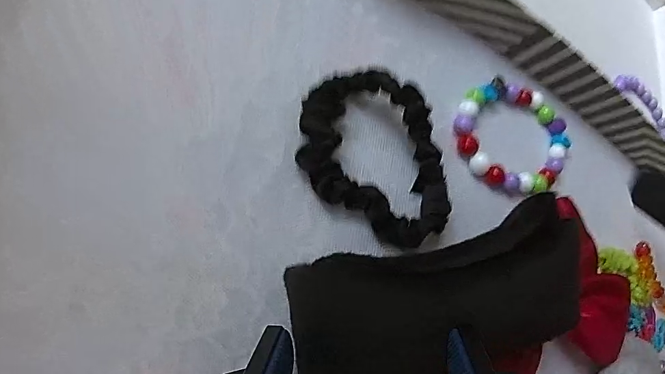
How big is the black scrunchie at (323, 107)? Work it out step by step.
Physical span ~ 6.5 cm
Edges: (352, 74), (385, 242)
Span in pixels = sqrt((385 - 352)**2 + (242 - 74)**2) = 171 px
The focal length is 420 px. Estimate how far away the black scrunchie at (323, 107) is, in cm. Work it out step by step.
Depth = focal length * physical span / span in pixels = 420 * 6.5 / 171 = 16.0 cm
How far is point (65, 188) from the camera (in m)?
0.116
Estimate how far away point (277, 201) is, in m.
0.146
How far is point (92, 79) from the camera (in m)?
0.124
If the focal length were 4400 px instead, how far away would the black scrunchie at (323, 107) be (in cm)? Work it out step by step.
Depth = focal length * physical span / span in pixels = 4400 * 6.5 / 171 = 167.3 cm
